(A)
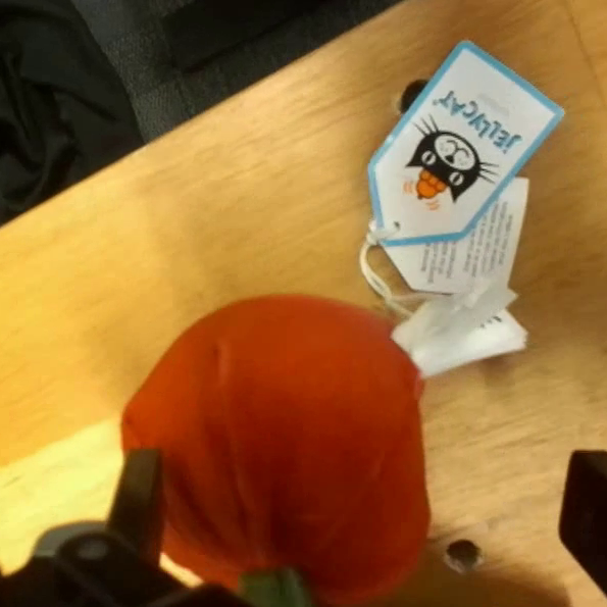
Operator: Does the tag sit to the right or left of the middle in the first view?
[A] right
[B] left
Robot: [A]
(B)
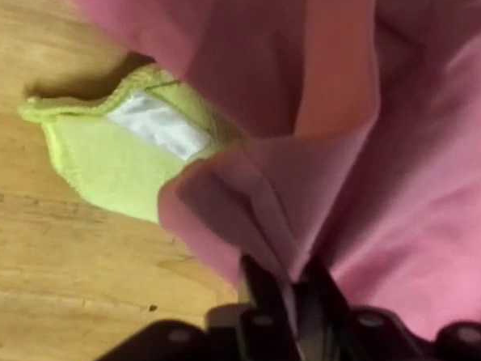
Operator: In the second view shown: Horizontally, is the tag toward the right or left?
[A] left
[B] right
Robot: [A]
